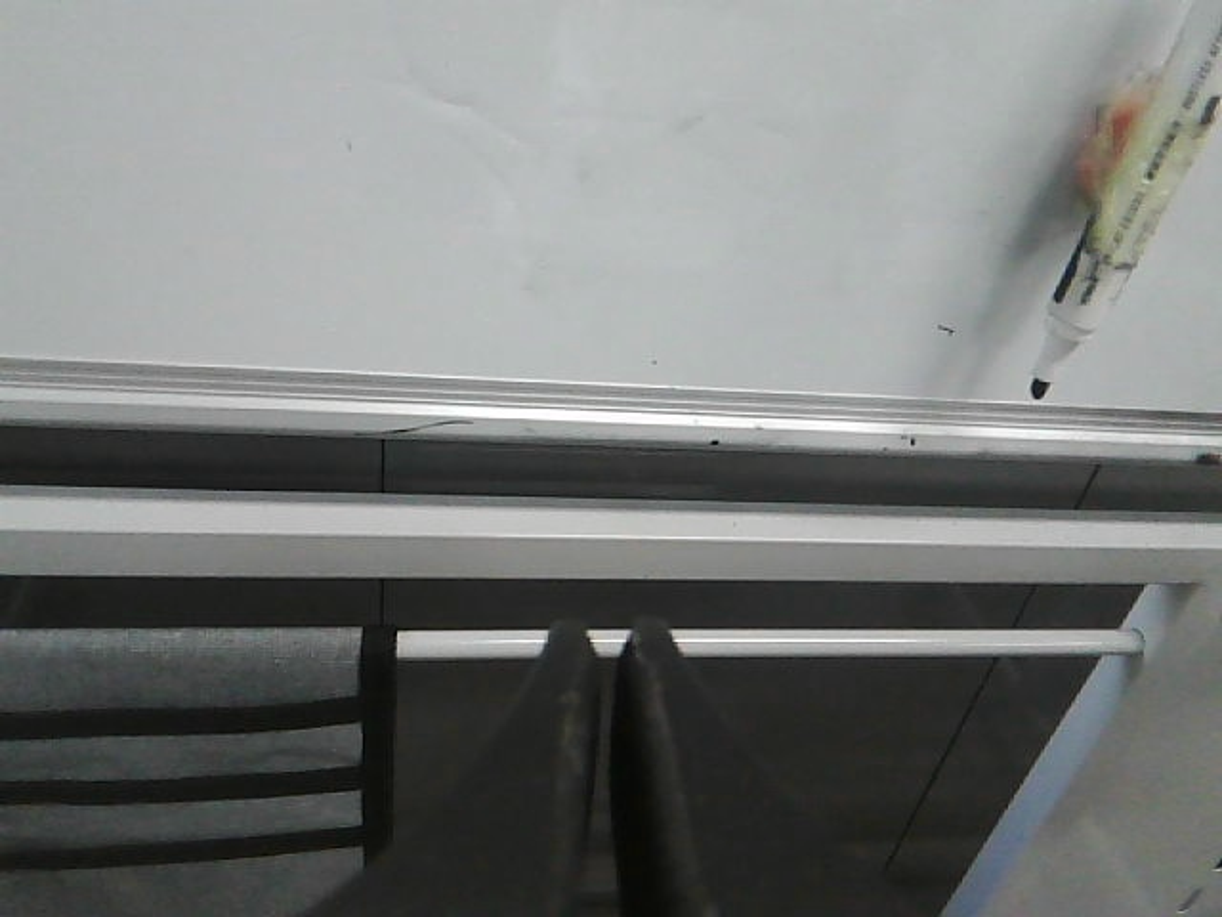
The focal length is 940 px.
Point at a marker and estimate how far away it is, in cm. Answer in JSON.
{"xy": [1152, 132], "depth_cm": 22.9}
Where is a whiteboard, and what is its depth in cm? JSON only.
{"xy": [778, 195], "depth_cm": 24.6}
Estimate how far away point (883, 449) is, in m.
0.30
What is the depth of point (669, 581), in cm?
32.9
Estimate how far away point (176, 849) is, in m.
0.37
